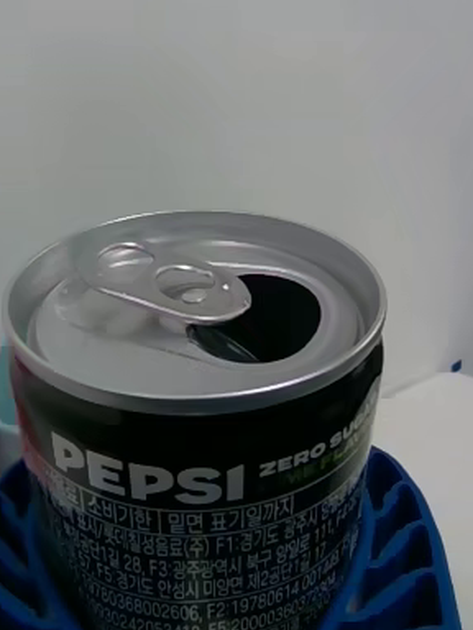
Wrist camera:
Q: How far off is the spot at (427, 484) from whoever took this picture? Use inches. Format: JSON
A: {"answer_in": 28.7}
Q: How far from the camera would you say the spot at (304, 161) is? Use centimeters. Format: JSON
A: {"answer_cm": 64.1}
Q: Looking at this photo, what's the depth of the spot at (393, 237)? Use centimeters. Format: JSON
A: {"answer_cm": 79.6}
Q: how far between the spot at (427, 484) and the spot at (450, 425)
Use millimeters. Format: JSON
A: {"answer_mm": 149}
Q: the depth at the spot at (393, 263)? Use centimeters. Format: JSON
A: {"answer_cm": 81.3}
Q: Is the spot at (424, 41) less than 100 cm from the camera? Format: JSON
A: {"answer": true}
